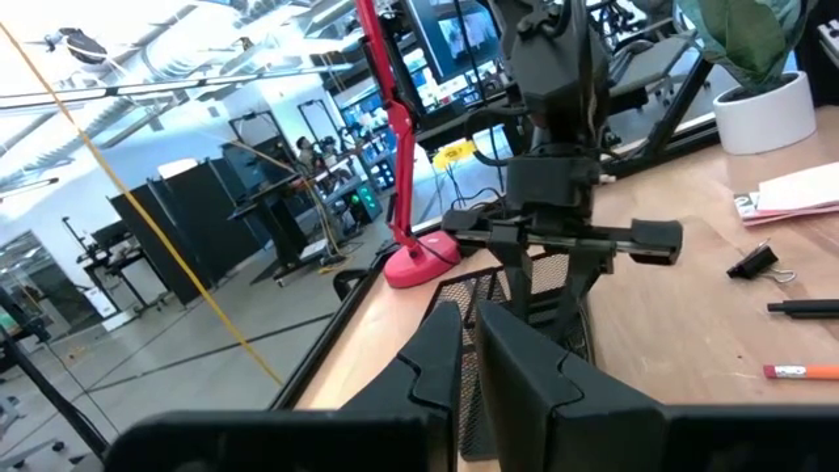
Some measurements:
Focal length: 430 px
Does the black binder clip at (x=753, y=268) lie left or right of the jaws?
right
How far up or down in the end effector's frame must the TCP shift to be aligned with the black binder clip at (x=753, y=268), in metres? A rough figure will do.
down 0.08
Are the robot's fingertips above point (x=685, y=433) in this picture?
yes
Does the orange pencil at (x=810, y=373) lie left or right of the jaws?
right
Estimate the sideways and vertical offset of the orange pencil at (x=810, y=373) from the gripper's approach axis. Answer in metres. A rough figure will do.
right 0.22, down 0.10
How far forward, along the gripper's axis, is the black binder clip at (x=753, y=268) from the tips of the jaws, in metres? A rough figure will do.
0.22
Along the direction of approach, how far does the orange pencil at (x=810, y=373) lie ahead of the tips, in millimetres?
113
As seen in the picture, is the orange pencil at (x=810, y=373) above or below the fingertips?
below
